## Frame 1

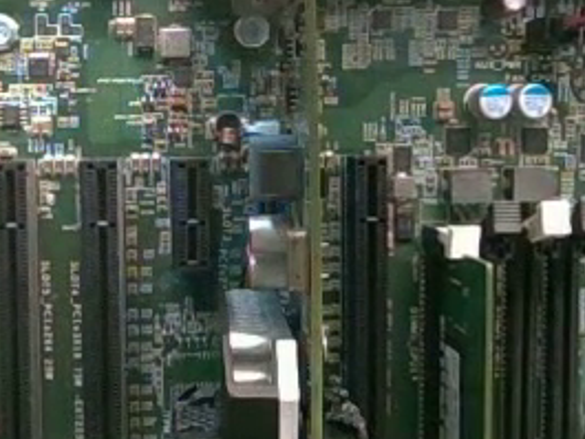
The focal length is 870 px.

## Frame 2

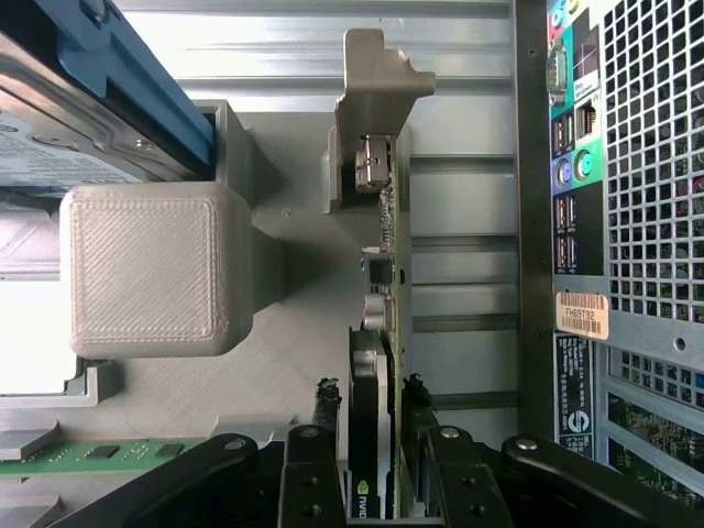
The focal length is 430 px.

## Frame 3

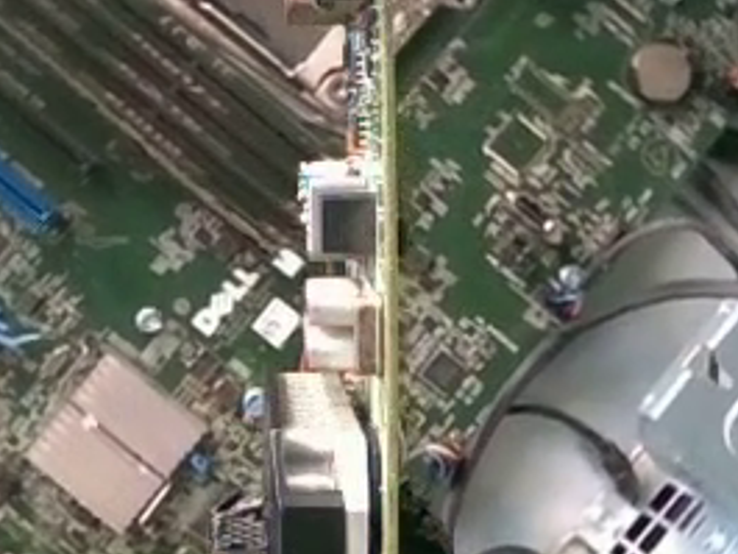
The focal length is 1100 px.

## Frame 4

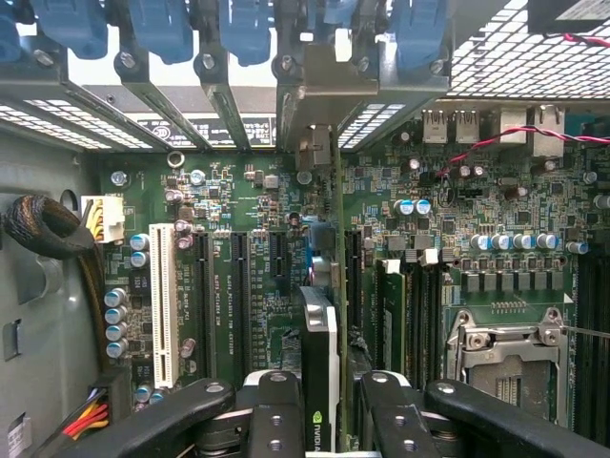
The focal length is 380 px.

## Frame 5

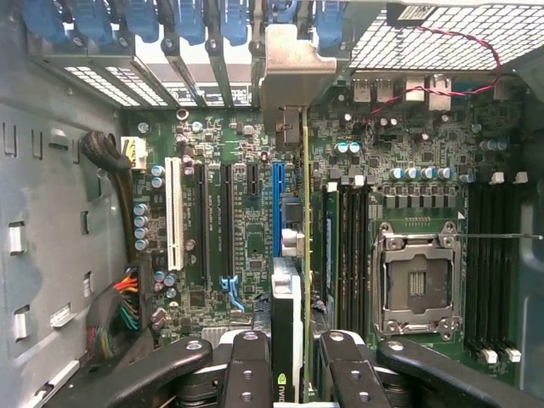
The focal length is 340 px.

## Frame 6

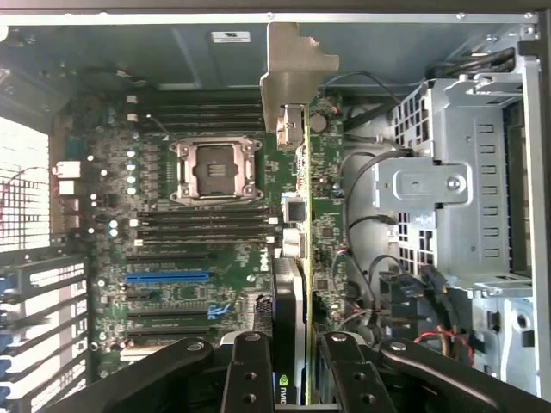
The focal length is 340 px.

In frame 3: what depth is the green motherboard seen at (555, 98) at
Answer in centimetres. 37.0 centimeters.
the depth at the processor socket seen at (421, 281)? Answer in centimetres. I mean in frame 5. 27.9 centimeters.
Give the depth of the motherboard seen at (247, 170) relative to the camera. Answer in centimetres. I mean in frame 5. 26.0 centimeters.
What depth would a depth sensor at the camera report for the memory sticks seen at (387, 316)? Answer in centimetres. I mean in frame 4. 20.2 centimeters.
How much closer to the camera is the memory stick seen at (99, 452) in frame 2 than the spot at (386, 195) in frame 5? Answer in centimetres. 8.2 centimeters.
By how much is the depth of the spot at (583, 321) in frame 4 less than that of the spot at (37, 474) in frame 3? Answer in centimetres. 13.1 centimeters.
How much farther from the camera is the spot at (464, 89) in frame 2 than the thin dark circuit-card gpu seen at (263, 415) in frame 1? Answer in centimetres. 9.3 centimeters.
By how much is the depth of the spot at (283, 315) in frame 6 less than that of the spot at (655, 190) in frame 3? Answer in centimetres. 24.9 centimeters.
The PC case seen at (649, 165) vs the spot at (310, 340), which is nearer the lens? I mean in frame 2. The PC case seen at (649, 165).
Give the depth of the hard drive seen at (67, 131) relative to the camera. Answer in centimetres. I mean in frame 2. 10.9 centimeters.
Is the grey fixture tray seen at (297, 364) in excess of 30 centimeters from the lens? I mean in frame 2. No.
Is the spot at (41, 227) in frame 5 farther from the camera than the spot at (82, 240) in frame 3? No.
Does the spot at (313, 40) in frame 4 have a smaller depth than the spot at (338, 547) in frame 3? Yes.
